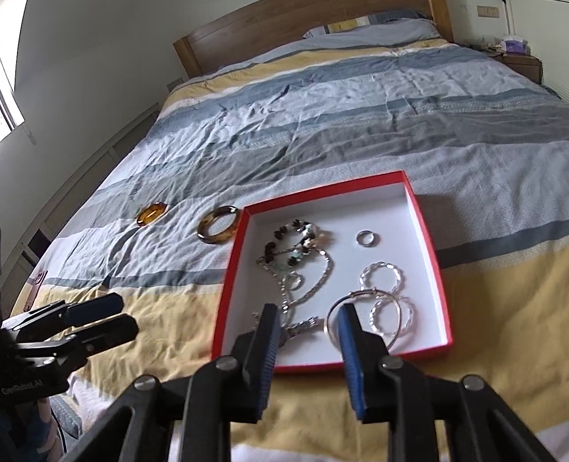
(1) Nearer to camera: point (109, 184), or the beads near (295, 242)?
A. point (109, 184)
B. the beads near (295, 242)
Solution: B
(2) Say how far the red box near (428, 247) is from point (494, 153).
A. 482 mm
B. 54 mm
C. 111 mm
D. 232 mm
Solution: D
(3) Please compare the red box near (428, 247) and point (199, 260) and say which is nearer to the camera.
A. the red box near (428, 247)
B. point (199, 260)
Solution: A
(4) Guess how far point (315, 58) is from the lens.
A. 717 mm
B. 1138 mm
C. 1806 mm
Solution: B
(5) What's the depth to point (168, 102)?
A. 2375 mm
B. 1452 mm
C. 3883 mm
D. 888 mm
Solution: B
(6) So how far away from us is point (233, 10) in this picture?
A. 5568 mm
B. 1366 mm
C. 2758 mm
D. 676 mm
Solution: B
